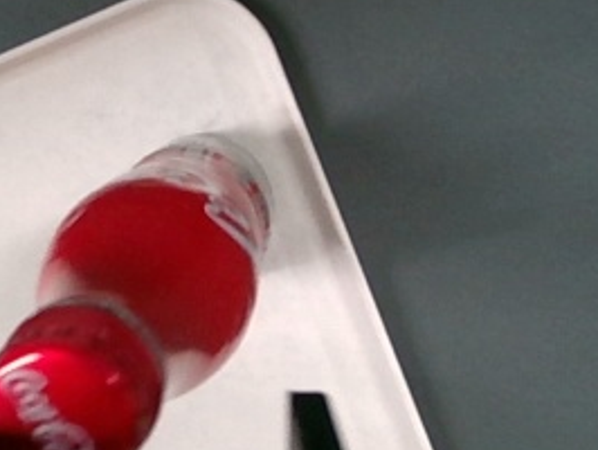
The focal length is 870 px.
Camera-to-point at (264, 203) range? [meters]
Answer: 0.287
What is the true 3D distance from the point at (120, 136) to the coke bottle at pixel (156, 262)? [meters]
Answer: 0.135
What's the depth to the coke bottle at pixel (156, 262)? [meters]
Answer: 0.178
From the camera, how far is the point at (55, 205)? [meters]
Answer: 0.308
How far away does the point at (129, 84) sit from the point where this was shot? [meters]
Answer: 0.298
How far is the point at (488, 165) from me, looking through this camera? [meters]
Answer: 0.307
